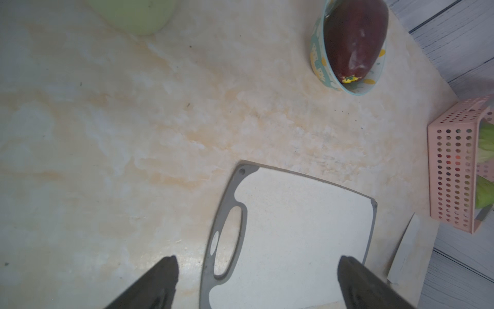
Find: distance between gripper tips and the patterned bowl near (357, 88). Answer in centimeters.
24.8

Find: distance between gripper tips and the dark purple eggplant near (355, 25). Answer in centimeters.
24.0

